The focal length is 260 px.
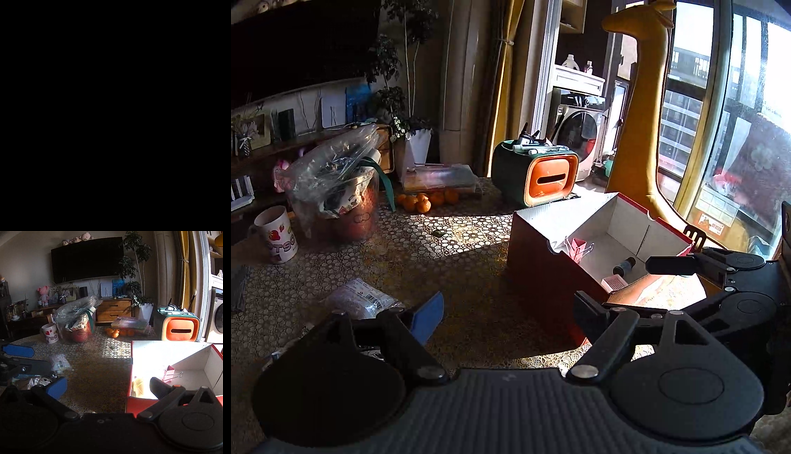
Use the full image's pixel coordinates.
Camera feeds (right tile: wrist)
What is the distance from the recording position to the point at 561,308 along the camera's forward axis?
1.174 feet

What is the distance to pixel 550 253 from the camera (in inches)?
14.08

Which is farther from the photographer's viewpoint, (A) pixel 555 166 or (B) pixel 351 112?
(B) pixel 351 112

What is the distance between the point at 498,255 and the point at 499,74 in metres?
1.474

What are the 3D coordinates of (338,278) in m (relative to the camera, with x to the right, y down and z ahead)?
(-0.300, 0.081, 0.389)

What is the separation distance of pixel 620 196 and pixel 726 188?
6.683 feet

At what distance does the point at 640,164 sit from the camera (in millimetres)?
785

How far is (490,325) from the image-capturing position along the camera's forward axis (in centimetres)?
36.0

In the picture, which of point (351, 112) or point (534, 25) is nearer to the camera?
point (534, 25)

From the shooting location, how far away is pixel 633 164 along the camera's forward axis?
799 mm

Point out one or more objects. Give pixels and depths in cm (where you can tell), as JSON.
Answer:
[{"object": "tall glass window", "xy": [720, 140]}, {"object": "small dark bottle", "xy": [623, 267], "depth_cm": 45.7}]

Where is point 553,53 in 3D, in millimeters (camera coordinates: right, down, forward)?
(326, -1259, 1515)

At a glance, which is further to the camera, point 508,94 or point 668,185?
point 668,185

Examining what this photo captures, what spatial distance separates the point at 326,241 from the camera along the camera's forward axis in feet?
1.493

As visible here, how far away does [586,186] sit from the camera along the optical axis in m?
2.336

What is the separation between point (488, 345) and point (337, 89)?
2.010m

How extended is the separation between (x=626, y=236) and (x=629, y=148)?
0.411 meters

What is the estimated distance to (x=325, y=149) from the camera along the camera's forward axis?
1.309ft
